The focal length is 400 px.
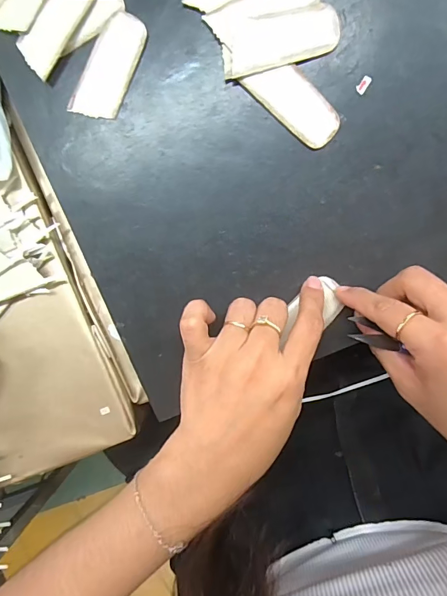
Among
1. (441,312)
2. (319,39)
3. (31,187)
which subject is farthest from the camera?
(31,187)

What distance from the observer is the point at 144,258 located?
0.962 ft

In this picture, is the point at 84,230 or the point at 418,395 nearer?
the point at 418,395

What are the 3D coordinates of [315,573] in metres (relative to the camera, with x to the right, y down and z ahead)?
(0.065, 0.194, 0.284)

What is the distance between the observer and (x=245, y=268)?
0.291m

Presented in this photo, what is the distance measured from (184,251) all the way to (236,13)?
0.158 metres

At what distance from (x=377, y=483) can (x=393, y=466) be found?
22mm

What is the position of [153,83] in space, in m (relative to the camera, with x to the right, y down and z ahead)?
(-0.048, -0.147, 0.276)

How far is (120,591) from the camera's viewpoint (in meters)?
0.244

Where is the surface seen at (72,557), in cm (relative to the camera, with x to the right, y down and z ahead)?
(-9.2, 15.8, 24.5)

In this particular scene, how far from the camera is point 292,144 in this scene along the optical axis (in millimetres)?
276

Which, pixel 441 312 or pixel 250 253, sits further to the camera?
pixel 250 253

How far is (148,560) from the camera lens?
0.241 meters

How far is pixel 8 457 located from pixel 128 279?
18.9cm

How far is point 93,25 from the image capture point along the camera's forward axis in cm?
27.0

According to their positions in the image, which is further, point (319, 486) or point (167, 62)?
point (319, 486)

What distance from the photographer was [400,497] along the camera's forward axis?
12.96 inches

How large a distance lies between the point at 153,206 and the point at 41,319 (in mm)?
128

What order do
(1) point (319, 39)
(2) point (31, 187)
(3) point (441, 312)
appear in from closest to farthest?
(3) point (441, 312)
(1) point (319, 39)
(2) point (31, 187)

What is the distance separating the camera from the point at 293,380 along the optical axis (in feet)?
0.772

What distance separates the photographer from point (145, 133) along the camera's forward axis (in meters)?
0.282

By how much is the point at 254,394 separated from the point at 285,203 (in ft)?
0.438

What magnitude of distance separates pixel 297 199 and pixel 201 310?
0.106 metres
